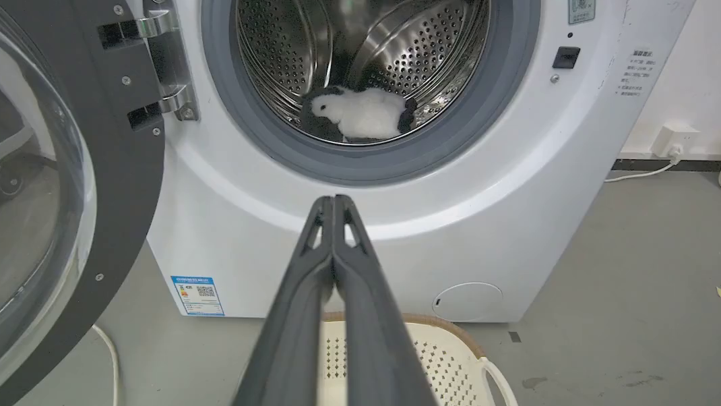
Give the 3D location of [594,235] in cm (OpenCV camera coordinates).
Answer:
(57.0, 7.8, 84.7)

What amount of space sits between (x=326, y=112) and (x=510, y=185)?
12.54 inches

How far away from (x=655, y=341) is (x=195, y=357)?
829 mm

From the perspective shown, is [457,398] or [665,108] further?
[665,108]

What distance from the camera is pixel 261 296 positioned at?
0.54 meters

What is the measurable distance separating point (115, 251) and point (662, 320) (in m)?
0.93

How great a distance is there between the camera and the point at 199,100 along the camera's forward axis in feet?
1.16

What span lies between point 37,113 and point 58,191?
65mm

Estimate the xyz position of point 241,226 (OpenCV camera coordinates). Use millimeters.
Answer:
(-167, 34, 446)

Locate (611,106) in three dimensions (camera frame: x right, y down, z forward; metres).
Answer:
(0.269, -0.103, 0.361)

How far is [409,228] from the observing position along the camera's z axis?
468 mm

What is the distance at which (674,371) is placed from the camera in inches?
23.40

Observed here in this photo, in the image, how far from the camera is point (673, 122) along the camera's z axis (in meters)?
0.98

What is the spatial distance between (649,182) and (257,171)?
1.19 m

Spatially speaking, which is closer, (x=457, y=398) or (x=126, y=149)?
(x=126, y=149)

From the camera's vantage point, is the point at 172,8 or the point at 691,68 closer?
the point at 172,8

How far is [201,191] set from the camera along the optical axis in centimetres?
40.5

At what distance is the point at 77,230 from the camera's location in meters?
0.22

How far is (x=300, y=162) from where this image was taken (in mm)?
410

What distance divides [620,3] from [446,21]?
1.208 ft

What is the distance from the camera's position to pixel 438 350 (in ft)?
1.60

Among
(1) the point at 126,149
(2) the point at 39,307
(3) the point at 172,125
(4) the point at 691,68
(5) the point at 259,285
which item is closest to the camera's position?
(2) the point at 39,307

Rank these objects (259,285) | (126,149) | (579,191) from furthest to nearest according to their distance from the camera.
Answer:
1. (259,285)
2. (579,191)
3. (126,149)
